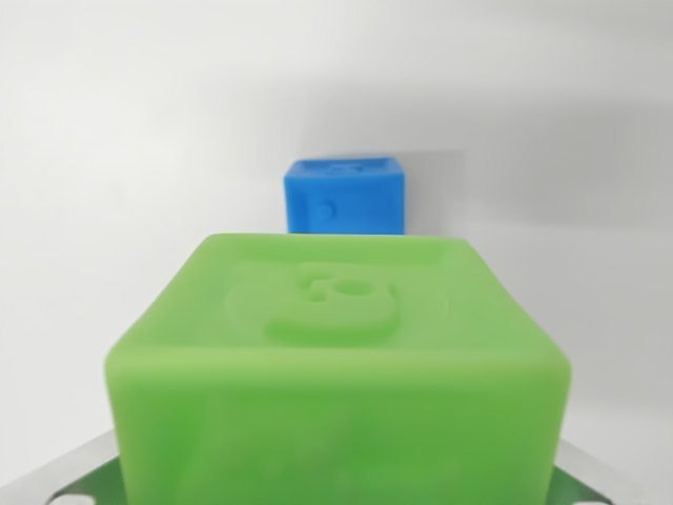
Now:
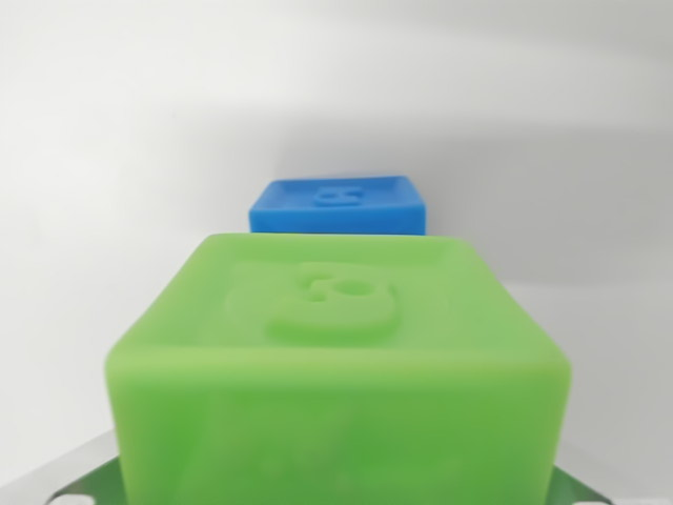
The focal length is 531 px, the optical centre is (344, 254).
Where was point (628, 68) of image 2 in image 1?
[555, 79]
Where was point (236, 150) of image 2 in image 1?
[269, 138]
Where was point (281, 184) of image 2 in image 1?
[303, 164]
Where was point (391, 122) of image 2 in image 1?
[383, 117]
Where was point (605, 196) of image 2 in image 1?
[540, 173]
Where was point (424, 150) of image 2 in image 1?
[407, 138]
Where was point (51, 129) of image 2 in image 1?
[134, 122]
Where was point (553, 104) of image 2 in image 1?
[501, 105]
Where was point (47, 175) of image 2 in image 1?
[130, 155]
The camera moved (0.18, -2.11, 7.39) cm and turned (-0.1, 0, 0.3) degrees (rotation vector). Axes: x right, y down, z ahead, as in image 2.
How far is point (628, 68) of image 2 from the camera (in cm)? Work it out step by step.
In image 1: (555, 79)
Lens distortion: small
Corrected for the turn = (555, 79) rotated by (0.1, 0, -0.3) degrees = (554, 77)
Parallax in x = 554 - 628 = -74 px
Pixels from centre = 554 - 344 = 210 px
Depth = (focal length × move right - pixels from centre × move ahead) / parallax = (531 × 0.18 - 210 × 7.39) / (-74) = (95.58 - 1551.9) / (-74) = -1456.32 / (-74) = 19.7 cm
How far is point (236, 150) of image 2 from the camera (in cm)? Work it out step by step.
In image 1: (269, 138)
Lens distortion: small
Corrected for the turn = (269, 138) rotated by (0.1, 0, -0.3) degrees = (268, 137)
Parallax in x = 268 - 236 = 32 px
Pixels from centre = 268 - 344 = -76 px
Depth = (focal length × move right - pixels from centre × move ahead) / parallax = (531 × 0.18 - (-76) × 7.39) / 32 = (95.58 - (-561.64)) / 32 = 657.22 / 32 = 20.5 cm
